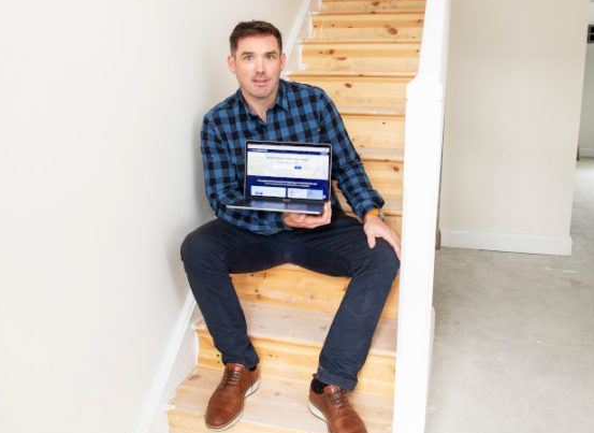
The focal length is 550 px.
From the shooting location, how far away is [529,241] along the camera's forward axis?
3372 millimetres

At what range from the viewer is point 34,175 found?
112 centimetres

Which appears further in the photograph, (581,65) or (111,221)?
(581,65)

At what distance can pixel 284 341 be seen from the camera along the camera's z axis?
1.67 meters

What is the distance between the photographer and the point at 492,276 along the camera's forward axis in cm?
298

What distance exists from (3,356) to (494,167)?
2.97 metres

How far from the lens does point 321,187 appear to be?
1535mm

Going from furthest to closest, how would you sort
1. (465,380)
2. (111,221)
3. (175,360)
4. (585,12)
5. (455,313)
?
(585,12) → (455,313) → (465,380) → (175,360) → (111,221)

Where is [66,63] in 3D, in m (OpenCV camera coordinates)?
(-0.48, -0.32, 1.18)

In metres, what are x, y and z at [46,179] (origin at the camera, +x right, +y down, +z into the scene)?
(-0.51, -0.07, 1.15)

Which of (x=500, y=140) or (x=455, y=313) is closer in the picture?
(x=455, y=313)

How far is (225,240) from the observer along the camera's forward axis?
1.62 metres

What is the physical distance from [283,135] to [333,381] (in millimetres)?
766

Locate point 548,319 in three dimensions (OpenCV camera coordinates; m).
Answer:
(1.14, 0.47, 2.45)

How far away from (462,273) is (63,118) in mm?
2376

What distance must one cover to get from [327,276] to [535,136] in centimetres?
212

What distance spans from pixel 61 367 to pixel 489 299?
206cm

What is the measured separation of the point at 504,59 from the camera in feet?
10.6

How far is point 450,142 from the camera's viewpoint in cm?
342

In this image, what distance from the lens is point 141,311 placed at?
1525 millimetres

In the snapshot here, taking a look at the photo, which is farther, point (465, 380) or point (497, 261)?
point (497, 261)

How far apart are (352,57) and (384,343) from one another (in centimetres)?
152

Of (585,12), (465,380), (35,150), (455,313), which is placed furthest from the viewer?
(585,12)
